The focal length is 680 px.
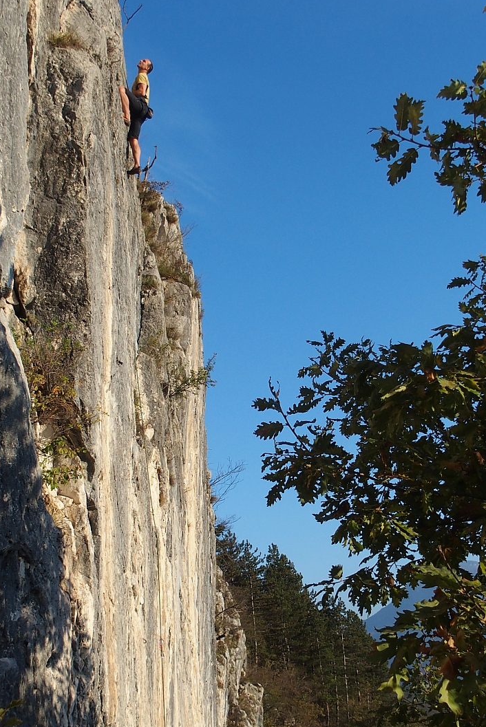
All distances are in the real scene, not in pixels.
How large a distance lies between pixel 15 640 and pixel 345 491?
3251mm

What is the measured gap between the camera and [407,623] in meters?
2.63

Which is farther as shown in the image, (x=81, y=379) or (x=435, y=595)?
(x=81, y=379)

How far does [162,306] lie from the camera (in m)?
14.6

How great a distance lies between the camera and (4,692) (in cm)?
525

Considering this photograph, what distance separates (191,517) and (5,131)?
11.0m

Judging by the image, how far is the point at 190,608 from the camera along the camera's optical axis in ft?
49.6

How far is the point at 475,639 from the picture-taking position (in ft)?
8.44

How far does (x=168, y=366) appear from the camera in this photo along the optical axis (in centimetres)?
1517

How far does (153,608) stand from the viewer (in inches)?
454

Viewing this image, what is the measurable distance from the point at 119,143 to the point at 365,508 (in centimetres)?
1008

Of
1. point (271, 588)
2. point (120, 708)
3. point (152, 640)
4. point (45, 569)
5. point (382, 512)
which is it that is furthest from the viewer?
point (271, 588)

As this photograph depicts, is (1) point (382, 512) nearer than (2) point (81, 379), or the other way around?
(1) point (382, 512)

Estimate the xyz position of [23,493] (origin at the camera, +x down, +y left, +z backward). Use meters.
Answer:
(1.16, 1.96, -6.10)

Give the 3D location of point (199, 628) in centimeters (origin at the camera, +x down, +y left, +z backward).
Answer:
(638, 104, -1618)

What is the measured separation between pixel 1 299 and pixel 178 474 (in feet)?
29.5

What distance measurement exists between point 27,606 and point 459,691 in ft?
14.6

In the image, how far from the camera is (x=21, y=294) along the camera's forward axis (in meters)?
8.67

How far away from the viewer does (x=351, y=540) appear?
4.13 m

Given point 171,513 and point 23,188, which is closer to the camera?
point 23,188

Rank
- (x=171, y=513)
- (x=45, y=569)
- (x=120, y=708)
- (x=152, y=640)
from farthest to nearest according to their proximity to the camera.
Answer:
(x=171, y=513) → (x=152, y=640) → (x=120, y=708) → (x=45, y=569)

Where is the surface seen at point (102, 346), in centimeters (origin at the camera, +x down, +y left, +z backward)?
(-24, 198, -965)

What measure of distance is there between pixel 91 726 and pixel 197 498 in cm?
1008
